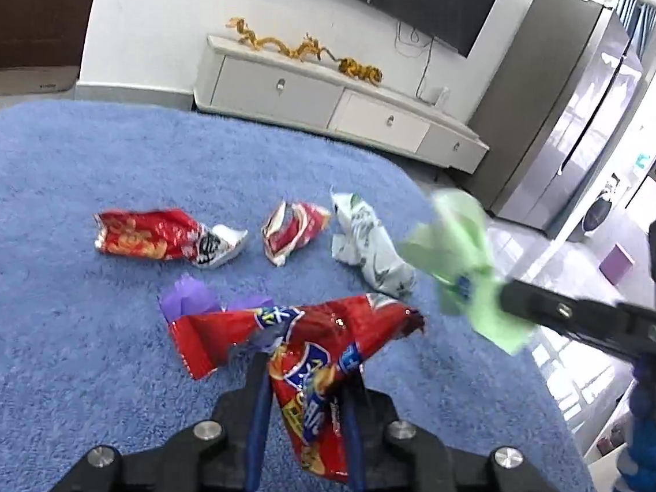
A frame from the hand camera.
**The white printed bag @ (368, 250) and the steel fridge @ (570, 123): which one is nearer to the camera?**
The white printed bag is closer to the camera.

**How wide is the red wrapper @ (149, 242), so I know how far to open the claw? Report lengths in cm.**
3.7 centimeters

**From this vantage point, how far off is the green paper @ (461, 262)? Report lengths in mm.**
I'd say 182 millimeters.

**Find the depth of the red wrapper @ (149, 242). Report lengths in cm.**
Depth: 22.3 centimeters.

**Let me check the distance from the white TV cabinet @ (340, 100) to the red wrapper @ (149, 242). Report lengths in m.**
Looks like 1.536 meters.

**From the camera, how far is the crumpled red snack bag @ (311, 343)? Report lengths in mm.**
109 millimeters, roughly.

